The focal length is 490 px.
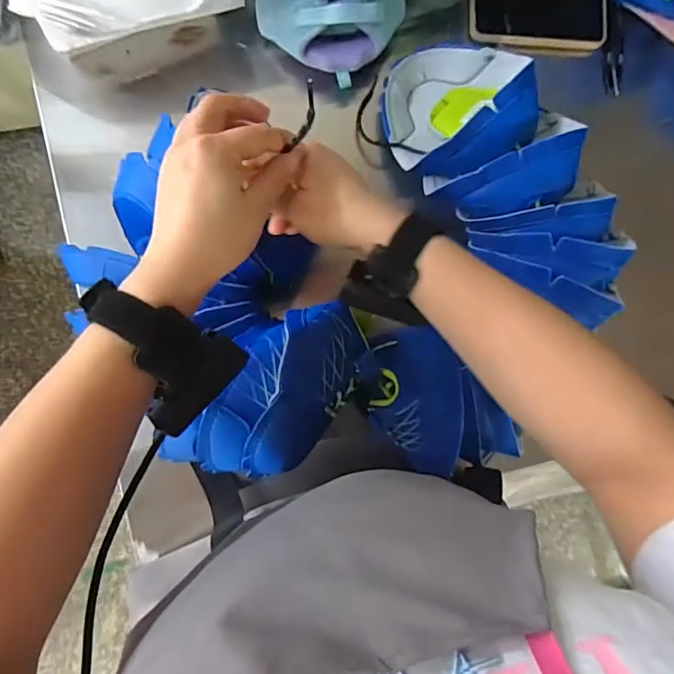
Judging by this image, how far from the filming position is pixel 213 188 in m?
0.27

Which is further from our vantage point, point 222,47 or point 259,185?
point 222,47

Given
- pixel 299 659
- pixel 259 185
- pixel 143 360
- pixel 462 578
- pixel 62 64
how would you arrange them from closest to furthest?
pixel 299 659, pixel 462 578, pixel 143 360, pixel 259 185, pixel 62 64

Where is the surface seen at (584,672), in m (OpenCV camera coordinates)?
(0.085, 0.115, 0.167)

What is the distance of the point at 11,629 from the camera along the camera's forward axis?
0.22 meters

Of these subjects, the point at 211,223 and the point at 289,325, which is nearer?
the point at 211,223

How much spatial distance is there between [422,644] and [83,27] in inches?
21.29

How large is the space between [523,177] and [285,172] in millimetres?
259

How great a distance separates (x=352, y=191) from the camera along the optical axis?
0.31 metres

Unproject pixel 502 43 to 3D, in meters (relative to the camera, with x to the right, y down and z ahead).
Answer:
(0.191, -0.340, 0.563)

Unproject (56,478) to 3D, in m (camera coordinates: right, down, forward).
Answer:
(-0.136, 0.069, 0.235)

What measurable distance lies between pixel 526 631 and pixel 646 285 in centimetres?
106.4

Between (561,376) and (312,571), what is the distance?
171 mm

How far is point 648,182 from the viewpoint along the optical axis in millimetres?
968

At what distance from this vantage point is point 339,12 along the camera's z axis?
49.3 cm

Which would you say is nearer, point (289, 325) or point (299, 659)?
point (299, 659)

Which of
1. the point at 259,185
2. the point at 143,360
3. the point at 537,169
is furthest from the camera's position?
the point at 537,169

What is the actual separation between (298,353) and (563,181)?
0.32 m

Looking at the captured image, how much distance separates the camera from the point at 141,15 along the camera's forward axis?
451 mm

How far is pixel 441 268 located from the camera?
299mm

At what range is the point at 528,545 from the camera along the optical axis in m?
0.21

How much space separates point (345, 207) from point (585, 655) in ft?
0.84

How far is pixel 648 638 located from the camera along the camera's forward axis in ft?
0.57
